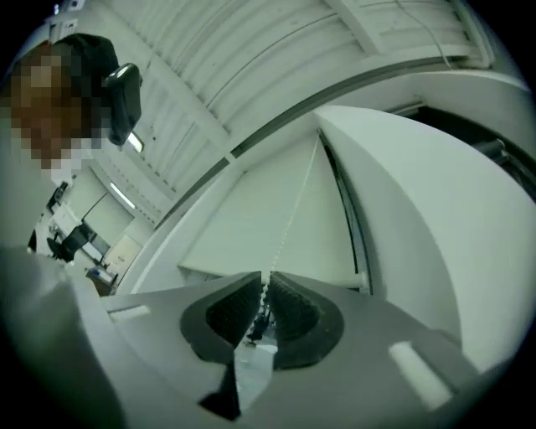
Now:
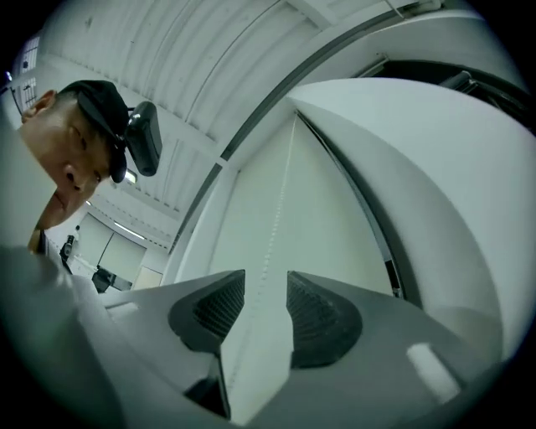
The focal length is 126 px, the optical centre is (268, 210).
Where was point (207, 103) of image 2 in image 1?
[233, 95]
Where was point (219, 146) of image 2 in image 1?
[232, 141]
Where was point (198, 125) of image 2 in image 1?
[218, 114]
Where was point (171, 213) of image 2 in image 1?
[167, 191]
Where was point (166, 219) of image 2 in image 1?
[161, 196]
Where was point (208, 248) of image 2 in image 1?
[189, 244]
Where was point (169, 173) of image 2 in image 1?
[176, 152]
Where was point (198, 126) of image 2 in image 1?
[217, 115]
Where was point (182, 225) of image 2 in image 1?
[174, 206]
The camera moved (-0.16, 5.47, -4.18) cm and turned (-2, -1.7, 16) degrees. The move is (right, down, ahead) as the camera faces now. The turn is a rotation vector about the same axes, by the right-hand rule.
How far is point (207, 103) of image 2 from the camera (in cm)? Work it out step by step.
In image 1: (233, 95)
Lens distortion: too large to triangulate
Estimated depth ≈ 94.0 cm
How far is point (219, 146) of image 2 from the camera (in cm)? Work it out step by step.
In image 1: (232, 141)
Lens distortion: too large to triangulate
Estimated depth ≈ 110.6 cm
